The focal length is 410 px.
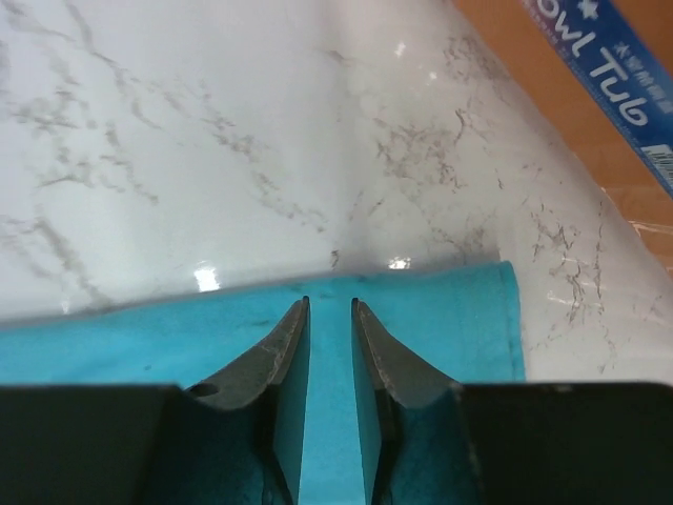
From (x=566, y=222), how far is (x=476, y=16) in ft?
0.31

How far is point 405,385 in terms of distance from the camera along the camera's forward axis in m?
0.08

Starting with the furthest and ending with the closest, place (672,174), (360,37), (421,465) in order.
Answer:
(360,37), (672,174), (421,465)

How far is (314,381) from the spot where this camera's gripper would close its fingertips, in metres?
0.06

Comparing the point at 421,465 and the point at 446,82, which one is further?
the point at 446,82

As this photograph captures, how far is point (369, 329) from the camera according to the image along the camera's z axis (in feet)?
0.37

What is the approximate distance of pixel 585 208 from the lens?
0.589ft

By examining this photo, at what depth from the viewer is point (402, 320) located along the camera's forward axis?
185 millimetres

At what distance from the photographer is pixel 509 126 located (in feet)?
0.58

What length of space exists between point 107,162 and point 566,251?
0.21 m

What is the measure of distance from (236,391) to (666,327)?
203 millimetres

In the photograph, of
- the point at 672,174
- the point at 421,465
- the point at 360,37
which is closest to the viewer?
the point at 421,465

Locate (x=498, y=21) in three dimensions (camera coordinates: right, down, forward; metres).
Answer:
(0.054, -0.076, 0.133)

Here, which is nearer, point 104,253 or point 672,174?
point 672,174

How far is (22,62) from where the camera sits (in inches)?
7.01

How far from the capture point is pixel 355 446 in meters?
0.19

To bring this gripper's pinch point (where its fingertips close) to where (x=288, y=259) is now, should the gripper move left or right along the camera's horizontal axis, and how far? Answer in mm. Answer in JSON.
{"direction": "left", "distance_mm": 19}

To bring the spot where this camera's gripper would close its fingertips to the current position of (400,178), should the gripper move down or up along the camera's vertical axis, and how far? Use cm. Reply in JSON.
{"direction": "up", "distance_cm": 5.4}

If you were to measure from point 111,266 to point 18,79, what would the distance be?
9.1 cm

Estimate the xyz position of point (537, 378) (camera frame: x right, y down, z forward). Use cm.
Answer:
(9.5, 5.8, 19.1)

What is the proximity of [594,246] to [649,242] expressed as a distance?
25 mm

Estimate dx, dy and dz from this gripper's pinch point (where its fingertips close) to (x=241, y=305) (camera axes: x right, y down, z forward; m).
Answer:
(-0.040, 0.003, 0.038)

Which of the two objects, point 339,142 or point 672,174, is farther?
point 339,142

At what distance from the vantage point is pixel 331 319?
18.5 cm

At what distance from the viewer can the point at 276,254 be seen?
0.19 metres

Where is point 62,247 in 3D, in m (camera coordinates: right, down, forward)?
(-0.126, -0.003, 0.189)

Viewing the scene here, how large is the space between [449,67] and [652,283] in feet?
0.43
